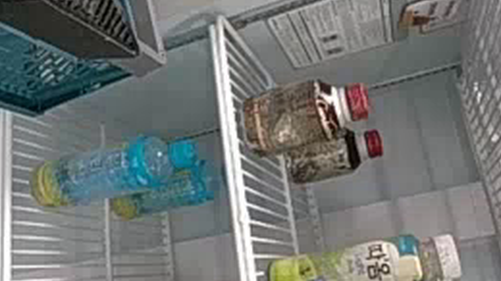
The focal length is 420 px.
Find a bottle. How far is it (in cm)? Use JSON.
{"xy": [324, 160], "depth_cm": 55.2}
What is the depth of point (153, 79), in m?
0.57
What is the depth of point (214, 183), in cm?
61.5
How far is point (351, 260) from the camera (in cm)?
38.8
